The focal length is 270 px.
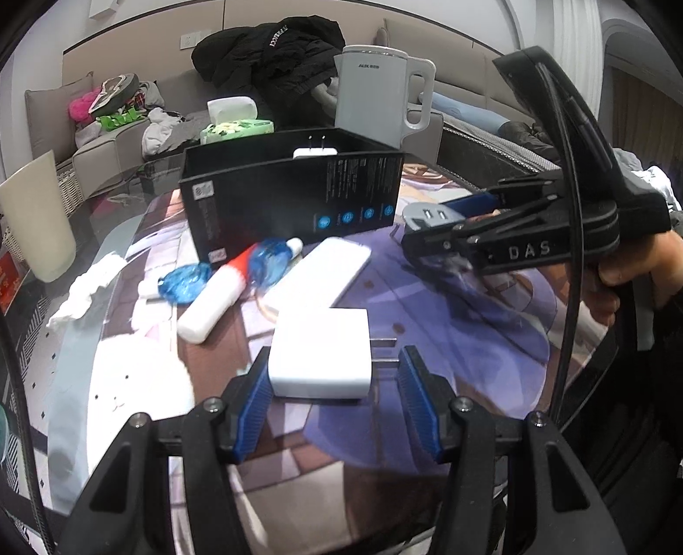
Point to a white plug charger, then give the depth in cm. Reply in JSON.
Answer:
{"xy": [320, 353], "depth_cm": 10.3}

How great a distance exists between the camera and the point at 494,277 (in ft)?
0.668

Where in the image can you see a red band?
[243,261]

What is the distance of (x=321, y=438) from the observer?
4.11 inches

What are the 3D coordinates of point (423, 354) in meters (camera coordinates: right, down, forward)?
(0.047, 0.043, 0.143)

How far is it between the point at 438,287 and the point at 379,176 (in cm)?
9.7

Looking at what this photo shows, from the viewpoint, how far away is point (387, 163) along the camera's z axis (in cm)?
19.5

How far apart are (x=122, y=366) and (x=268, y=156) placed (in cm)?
23.7

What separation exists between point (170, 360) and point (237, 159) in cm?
20.7

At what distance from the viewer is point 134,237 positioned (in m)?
0.219

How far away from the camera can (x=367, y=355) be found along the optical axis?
104mm

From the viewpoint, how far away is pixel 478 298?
0.182m

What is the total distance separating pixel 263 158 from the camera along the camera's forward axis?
10.05 inches

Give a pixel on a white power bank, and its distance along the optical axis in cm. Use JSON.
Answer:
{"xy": [320, 274], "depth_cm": 17.7}

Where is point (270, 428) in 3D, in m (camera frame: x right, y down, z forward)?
(-0.033, 0.069, 0.106)

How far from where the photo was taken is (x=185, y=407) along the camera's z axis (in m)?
0.106

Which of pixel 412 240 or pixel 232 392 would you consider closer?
pixel 232 392

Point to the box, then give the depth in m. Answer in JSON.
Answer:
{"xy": [293, 202], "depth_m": 0.182}

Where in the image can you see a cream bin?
[36,220]

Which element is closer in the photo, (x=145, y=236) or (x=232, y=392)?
(x=232, y=392)

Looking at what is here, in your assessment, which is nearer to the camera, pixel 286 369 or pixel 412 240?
pixel 286 369

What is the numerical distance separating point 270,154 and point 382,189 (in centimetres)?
13.2
